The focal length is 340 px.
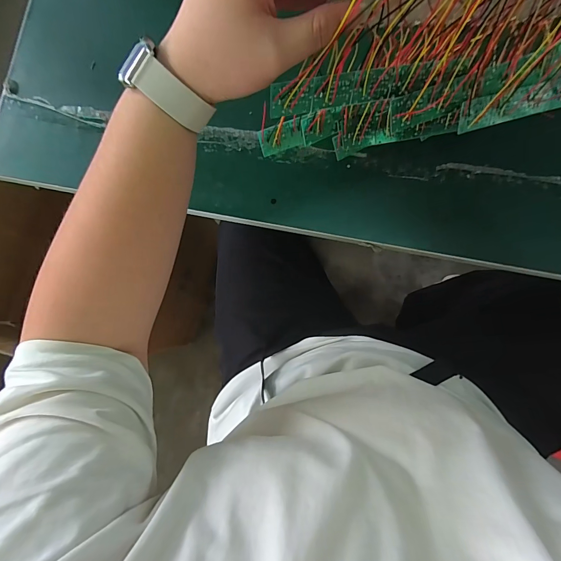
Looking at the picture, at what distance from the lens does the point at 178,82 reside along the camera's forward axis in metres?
0.21

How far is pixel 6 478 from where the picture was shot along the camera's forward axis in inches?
6.85

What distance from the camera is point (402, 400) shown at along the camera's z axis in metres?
0.32

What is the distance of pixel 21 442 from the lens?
18.9 cm

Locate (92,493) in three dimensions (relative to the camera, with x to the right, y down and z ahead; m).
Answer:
(-0.099, 0.113, 0.178)

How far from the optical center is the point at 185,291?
100.7cm

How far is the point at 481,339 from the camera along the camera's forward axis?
66.8 cm

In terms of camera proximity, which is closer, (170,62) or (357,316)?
(170,62)

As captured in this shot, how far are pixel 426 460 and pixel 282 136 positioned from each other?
324 mm

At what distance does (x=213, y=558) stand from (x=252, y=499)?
38mm

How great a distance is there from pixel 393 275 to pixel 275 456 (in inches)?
37.78

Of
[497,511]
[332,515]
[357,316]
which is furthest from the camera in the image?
[357,316]

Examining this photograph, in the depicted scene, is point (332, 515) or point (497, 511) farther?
point (497, 511)

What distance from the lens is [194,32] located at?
0.19 metres

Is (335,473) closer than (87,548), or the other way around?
(87,548)

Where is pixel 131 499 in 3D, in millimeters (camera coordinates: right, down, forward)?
(-85, 124, 191)

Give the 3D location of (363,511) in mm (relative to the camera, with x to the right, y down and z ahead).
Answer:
(50, 138, 201)

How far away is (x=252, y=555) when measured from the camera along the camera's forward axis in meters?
0.17

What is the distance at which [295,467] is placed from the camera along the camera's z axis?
0.727 ft

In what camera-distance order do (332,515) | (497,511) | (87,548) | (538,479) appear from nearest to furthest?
(87,548) → (332,515) → (497,511) → (538,479)

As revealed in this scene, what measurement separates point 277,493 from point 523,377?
55.7 cm

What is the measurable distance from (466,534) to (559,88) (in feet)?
1.24

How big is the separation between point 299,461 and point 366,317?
925mm
